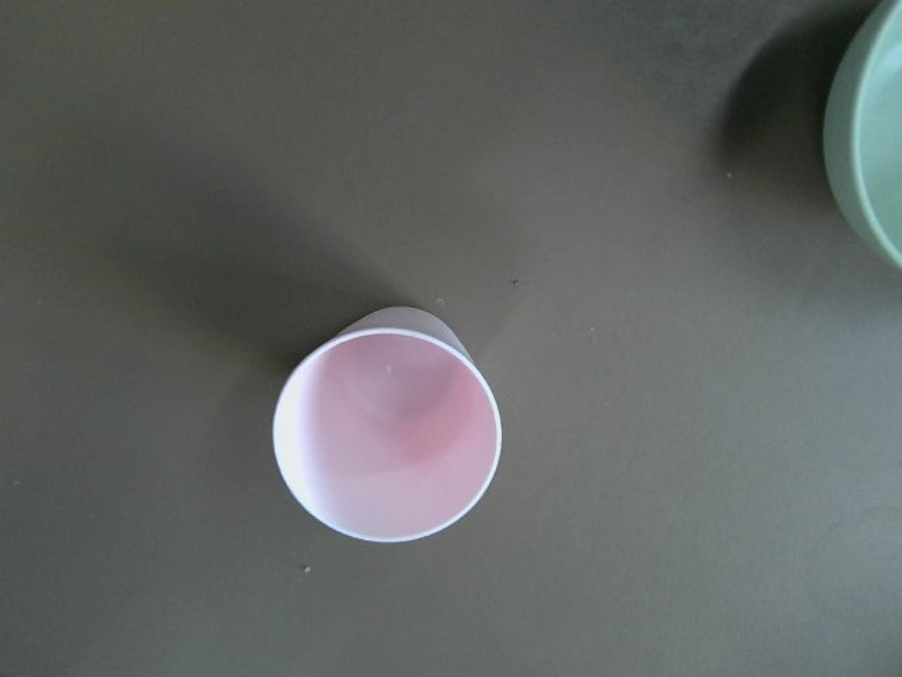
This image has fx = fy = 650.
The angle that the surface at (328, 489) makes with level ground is 70°.
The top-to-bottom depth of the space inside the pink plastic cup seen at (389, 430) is 2.9 inches.
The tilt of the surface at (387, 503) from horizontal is 71°.
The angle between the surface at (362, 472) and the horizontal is 79°.
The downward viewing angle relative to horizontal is 75°.
